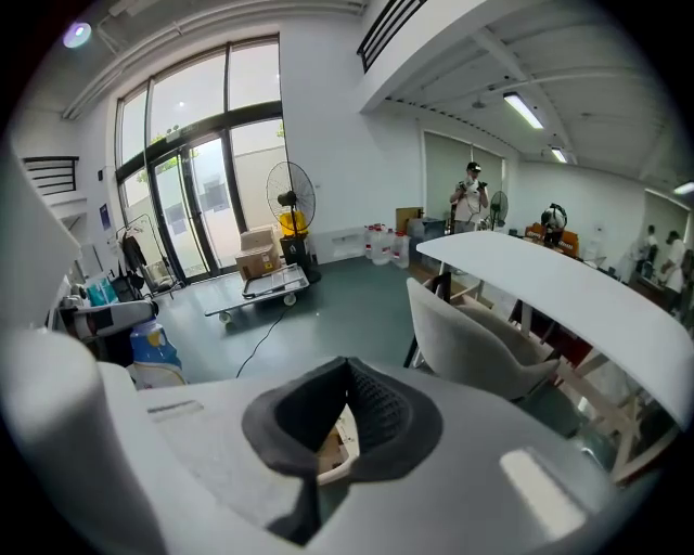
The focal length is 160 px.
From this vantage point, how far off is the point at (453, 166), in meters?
3.027 m
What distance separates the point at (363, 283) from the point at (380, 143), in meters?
2.470 m
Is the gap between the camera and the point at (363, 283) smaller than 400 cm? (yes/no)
Yes
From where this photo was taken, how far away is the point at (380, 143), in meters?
2.378 m
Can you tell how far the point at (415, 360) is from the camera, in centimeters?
94.9 cm
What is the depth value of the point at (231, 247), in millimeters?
2676 mm
